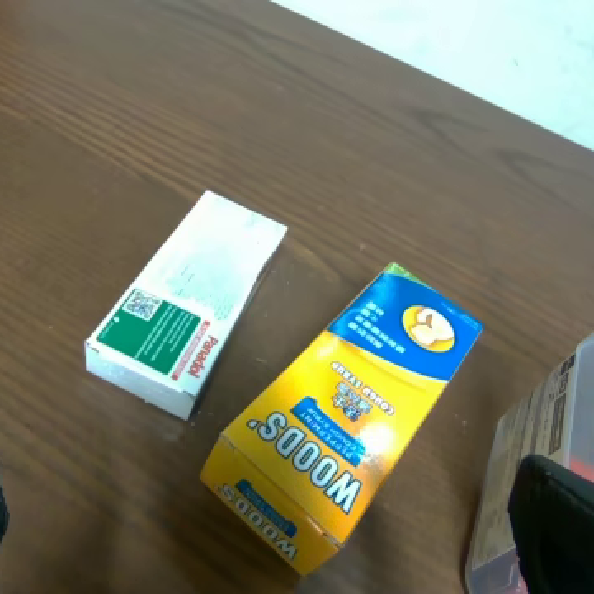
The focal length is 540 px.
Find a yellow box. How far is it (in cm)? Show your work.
Pixel: (309, 451)
Endpoints: (294, 363), (399, 456)
Apparent size = √((399 − 294)² + (456 − 363)²) = 140 px
Actual size ≈ 5.4 cm
Depth = focal length × actual size ÷ apparent size = 540 × 5.4 ÷ 140 = 20.8 cm
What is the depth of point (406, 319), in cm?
25.3
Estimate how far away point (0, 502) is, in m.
0.10
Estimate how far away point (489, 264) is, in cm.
36.7
